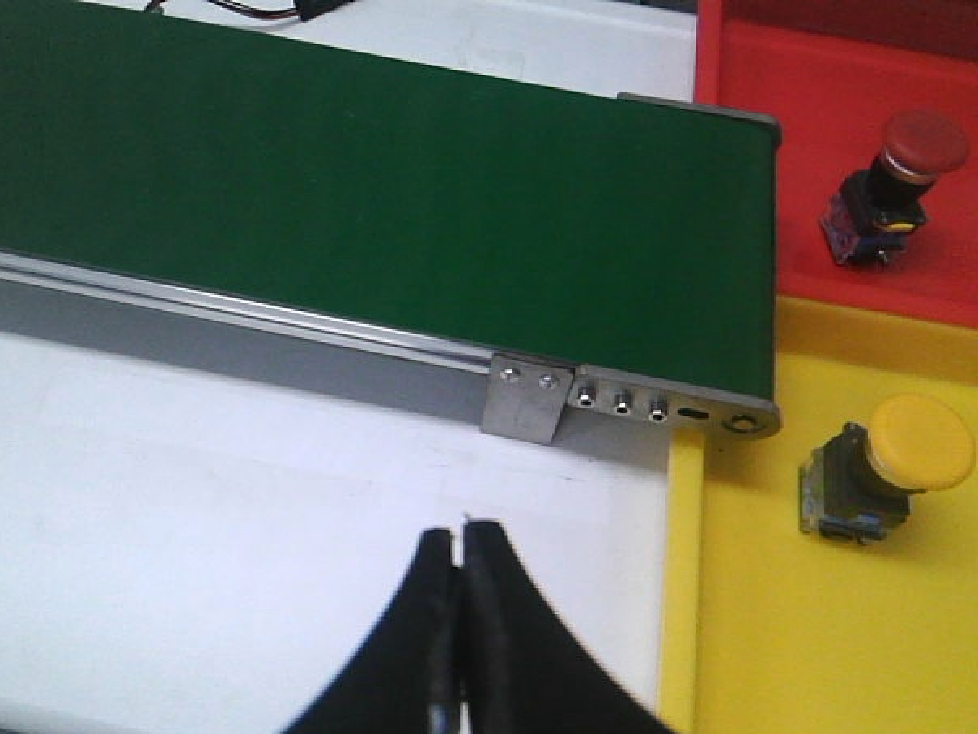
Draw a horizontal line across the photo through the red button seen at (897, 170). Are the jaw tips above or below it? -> Below
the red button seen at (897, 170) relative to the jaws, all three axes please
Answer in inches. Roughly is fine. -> Right 8in, up 1in, forward 11in
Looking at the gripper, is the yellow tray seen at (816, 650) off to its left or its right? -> Right
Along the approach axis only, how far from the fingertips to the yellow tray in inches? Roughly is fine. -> 7in
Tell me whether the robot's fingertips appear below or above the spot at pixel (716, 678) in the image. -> Above
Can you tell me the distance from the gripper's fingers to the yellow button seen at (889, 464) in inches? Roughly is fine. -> 9in
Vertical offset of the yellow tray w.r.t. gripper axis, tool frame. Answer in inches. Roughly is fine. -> Down 6in
